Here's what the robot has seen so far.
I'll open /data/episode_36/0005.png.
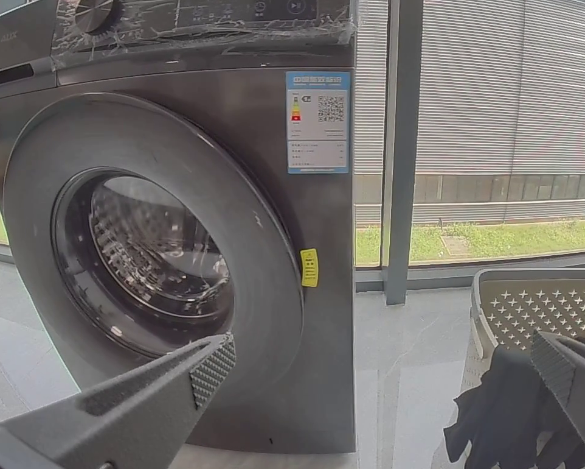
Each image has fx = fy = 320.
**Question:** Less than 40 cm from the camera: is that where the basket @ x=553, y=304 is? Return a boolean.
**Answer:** False

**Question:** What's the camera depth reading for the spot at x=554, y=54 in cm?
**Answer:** About 70.0 cm

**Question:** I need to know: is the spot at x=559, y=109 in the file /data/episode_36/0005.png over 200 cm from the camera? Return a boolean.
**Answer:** False

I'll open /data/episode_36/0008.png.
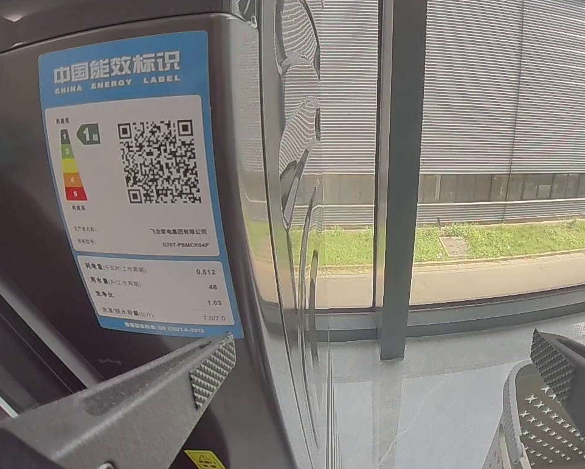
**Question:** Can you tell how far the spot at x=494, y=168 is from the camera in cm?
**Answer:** About 70.3 cm

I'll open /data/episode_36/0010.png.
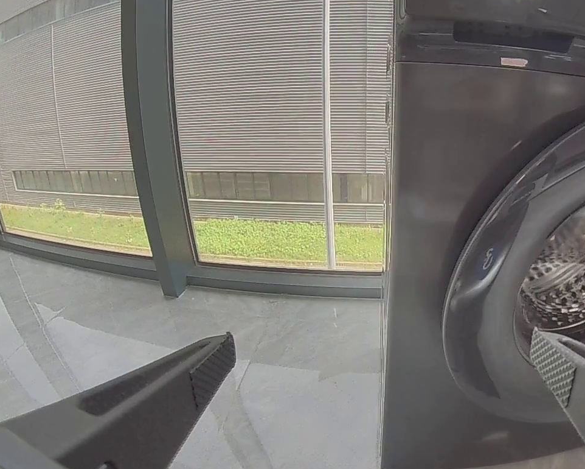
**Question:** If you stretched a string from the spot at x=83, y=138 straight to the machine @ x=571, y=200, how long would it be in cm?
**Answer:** About 152.3 cm

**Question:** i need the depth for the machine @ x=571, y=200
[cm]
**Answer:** About 22.7 cm

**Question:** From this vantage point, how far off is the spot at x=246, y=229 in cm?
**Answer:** About 116.6 cm

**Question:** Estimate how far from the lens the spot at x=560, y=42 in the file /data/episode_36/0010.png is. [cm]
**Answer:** About 17.9 cm

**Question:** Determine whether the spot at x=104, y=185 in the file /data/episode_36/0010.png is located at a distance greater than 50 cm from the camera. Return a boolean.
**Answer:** True

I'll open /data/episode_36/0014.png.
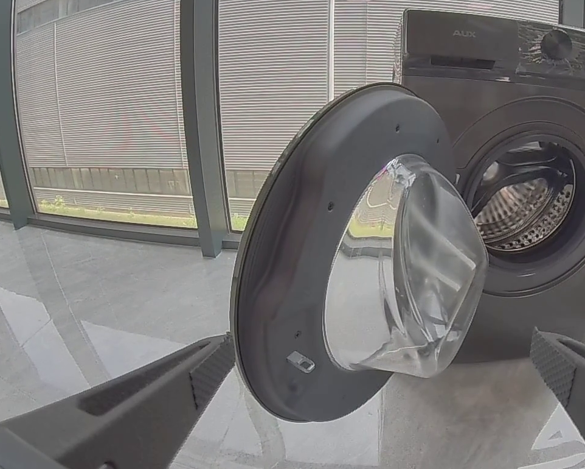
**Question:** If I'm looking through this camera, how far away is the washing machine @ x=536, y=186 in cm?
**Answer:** About 55.5 cm

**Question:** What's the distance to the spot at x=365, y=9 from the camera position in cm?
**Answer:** About 96.0 cm

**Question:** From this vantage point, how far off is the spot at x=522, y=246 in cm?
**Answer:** About 62.9 cm

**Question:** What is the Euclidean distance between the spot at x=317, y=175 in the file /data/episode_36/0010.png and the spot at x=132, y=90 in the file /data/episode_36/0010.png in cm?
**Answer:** About 62.9 cm

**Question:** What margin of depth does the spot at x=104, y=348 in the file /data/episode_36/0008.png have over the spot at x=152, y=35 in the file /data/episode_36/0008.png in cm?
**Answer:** About 6.3 cm

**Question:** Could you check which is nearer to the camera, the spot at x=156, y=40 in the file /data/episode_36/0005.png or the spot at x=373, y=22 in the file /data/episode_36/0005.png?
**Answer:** The spot at x=156, y=40 in the file /data/episode_36/0005.png

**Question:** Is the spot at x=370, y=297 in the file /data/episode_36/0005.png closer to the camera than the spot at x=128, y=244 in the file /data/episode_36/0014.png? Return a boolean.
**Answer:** True

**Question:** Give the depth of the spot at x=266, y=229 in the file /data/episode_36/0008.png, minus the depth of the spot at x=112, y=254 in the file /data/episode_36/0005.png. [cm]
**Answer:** -40.6 cm

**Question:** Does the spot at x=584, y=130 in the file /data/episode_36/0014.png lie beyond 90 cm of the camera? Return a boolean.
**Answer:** False

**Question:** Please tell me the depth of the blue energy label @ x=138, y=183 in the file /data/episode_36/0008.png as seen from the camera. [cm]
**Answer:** About 10.3 cm

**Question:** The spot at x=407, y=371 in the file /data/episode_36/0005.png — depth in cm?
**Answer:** About 77.7 cm

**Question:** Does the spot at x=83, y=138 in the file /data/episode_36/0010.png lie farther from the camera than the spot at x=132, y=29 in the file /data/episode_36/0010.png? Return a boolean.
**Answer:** True

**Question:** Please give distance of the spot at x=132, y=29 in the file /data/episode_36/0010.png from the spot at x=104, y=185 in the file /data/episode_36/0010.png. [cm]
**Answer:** About 66.3 cm

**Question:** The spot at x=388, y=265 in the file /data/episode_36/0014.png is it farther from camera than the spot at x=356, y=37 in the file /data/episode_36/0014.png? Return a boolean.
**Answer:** False

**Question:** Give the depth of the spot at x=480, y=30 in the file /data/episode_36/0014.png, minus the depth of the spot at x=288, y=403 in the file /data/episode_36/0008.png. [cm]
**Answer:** 23.5 cm

